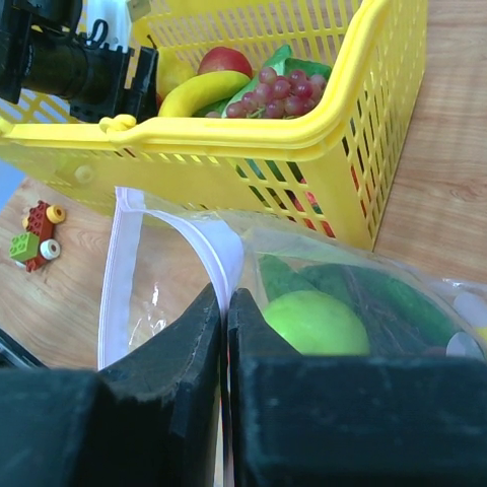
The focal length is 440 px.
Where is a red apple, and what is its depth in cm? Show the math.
Position in the image: (222, 60)
Opposite edges: (202, 59), (249, 63)
Span in the image = √((249 − 202)² + (63 − 59)²) = 47 px
Real span ≈ 6.2 cm
Distance = focal length × real span / span in the image = 440 × 6.2 / 47 = 58.0 cm
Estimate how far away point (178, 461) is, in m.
0.064
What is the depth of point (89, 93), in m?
0.440
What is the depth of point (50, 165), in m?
0.413
